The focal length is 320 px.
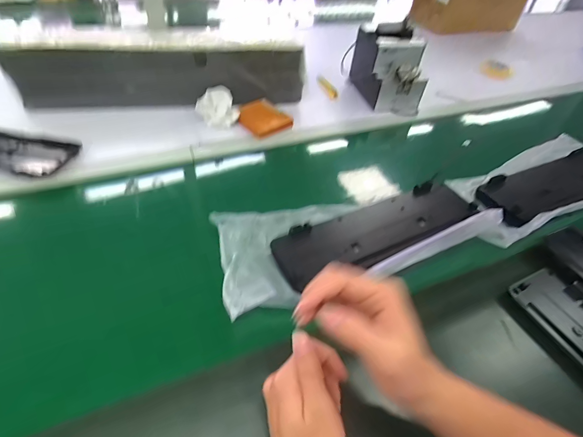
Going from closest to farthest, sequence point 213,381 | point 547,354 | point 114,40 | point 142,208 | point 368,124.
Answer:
point 213,381
point 547,354
point 142,208
point 114,40
point 368,124

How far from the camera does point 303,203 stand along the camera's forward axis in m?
1.09

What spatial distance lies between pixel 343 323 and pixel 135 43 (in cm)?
69.9

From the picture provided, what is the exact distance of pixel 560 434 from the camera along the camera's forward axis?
26.7 cm

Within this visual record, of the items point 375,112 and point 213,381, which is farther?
point 375,112

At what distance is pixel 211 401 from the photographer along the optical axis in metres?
0.35

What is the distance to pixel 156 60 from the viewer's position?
693mm

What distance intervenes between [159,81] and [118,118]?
128 mm

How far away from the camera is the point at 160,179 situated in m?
0.61

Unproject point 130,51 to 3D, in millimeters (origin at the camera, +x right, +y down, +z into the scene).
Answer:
(-332, -343, 667)

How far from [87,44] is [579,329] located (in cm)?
92.9

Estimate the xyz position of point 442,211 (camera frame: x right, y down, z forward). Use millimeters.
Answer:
(272, -13, 584)

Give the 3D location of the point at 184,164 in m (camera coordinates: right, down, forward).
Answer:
(-0.209, -0.105, 0.635)

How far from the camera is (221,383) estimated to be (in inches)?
14.07

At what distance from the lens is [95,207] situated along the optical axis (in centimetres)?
55.7

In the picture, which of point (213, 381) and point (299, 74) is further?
point (299, 74)

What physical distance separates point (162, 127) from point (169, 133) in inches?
0.80

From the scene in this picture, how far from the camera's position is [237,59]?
71.6cm

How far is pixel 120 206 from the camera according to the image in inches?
22.25

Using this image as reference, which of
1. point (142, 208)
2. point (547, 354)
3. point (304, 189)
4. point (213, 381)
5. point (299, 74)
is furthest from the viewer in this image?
point (304, 189)

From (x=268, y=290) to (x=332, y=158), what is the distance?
688 millimetres

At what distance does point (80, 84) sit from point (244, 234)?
51.1 centimetres

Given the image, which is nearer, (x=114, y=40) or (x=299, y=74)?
(x=114, y=40)
